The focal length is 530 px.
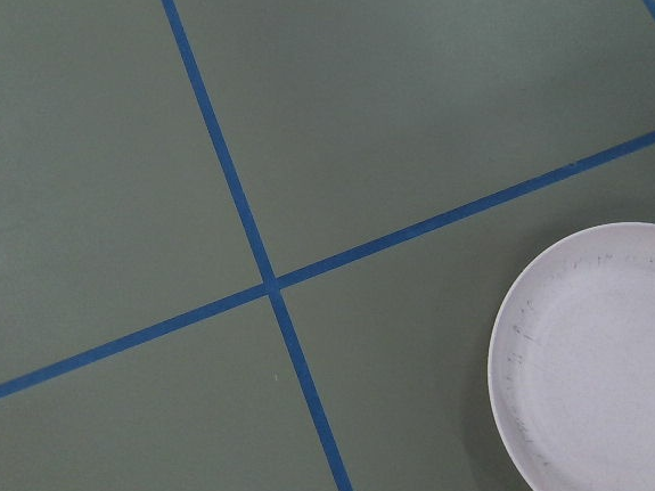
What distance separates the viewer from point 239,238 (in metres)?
0.425

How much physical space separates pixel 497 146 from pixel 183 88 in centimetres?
26.9

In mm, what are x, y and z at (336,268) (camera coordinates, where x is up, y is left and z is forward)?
(-18, -7, 418)

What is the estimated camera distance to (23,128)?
0.452 metres

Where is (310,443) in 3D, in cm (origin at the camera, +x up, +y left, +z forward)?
(-14.5, 1.2, 39.1)

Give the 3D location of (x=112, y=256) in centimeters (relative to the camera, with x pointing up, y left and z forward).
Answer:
(-0.9, 17.2, 42.6)

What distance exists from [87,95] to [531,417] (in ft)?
1.450

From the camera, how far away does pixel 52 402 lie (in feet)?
1.324

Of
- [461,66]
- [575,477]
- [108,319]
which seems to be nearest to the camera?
[575,477]

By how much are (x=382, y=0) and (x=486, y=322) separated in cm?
29.3

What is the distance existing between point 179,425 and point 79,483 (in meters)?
0.083

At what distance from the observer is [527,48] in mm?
453

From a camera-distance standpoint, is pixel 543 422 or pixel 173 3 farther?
pixel 173 3

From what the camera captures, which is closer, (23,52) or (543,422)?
(543,422)

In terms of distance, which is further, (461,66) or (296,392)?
(461,66)

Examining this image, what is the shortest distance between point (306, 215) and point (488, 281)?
152 mm

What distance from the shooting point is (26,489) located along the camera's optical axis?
1.285ft

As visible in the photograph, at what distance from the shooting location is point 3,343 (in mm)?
414

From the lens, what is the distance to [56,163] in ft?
1.457

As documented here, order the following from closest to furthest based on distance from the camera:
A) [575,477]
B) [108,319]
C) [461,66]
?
1. [575,477]
2. [108,319]
3. [461,66]

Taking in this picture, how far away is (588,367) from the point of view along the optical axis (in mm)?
392

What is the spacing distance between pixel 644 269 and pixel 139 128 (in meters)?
0.420

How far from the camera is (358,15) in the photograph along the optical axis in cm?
46.5
